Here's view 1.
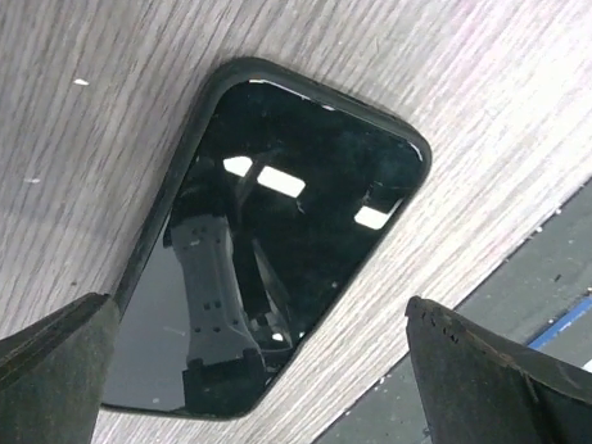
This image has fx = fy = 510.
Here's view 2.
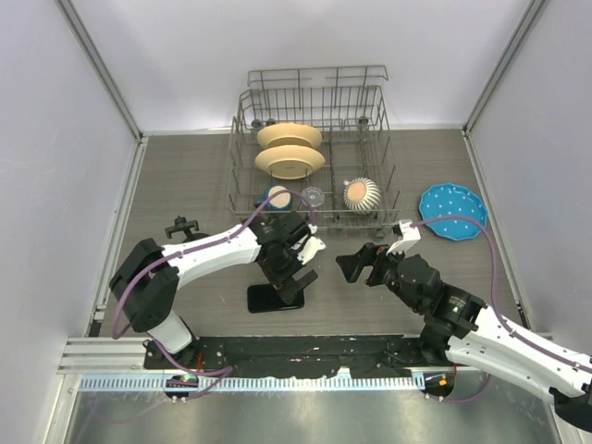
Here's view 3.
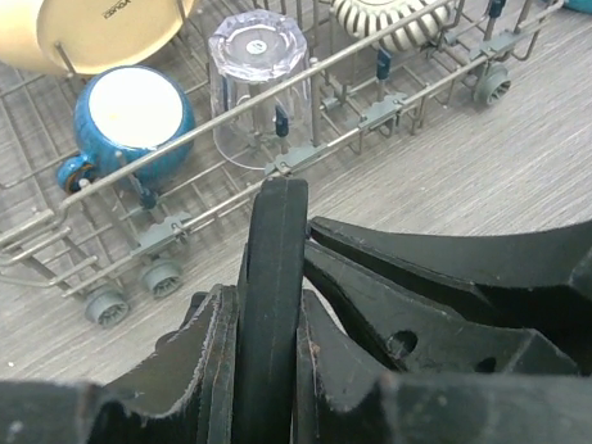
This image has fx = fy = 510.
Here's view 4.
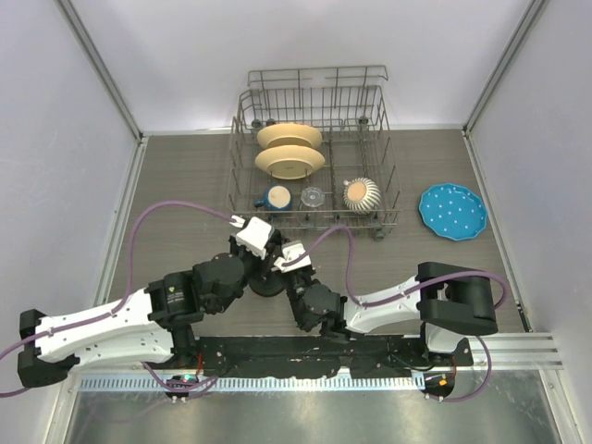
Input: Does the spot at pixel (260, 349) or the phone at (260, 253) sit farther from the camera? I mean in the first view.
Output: the spot at pixel (260, 349)
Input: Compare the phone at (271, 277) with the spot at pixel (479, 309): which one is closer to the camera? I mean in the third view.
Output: The closer one is the phone at (271, 277).
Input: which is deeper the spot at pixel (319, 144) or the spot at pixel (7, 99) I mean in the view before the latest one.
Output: The spot at pixel (7, 99) is further.
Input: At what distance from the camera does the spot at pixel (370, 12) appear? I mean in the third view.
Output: Around 39.1 centimetres.
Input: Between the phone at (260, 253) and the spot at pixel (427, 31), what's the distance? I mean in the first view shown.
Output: Somewhere around 8.3 centimetres.
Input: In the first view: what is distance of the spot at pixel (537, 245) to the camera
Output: Close to 21.0 centimetres.
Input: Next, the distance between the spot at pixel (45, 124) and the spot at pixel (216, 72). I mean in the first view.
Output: I'd say 4.9 centimetres.
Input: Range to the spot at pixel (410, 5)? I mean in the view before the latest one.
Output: Its depth is about 38.0 centimetres.
